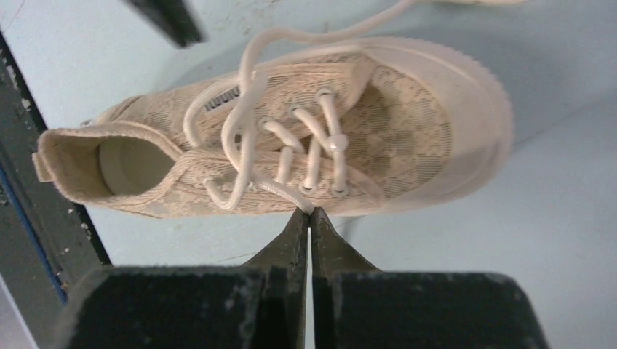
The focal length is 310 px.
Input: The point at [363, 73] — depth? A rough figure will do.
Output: 15 cm
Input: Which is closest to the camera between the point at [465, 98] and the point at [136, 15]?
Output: the point at [465, 98]
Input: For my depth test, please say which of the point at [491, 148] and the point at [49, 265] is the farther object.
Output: the point at [49, 265]
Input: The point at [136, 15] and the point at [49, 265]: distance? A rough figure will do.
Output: 24 cm
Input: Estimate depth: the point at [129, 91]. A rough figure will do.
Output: 23 cm
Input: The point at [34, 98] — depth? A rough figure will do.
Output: 26 cm
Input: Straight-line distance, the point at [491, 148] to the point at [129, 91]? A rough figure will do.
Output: 24 cm
